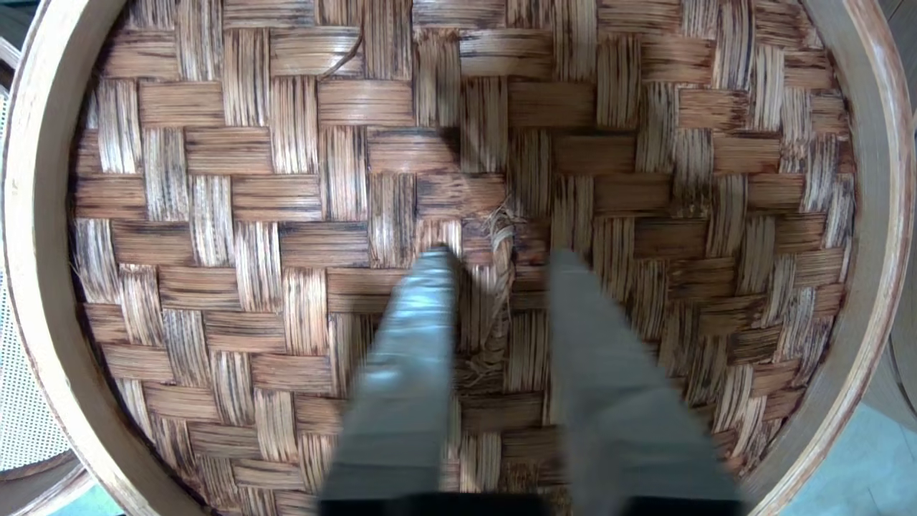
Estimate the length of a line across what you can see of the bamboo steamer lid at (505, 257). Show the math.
Actual span: about 24.2 cm
Edges: (72, 257), (848, 257)
Span in pixels = 848 - 72 = 776 px
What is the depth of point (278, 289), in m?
0.135
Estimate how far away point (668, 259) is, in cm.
13.9
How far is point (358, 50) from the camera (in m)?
0.121
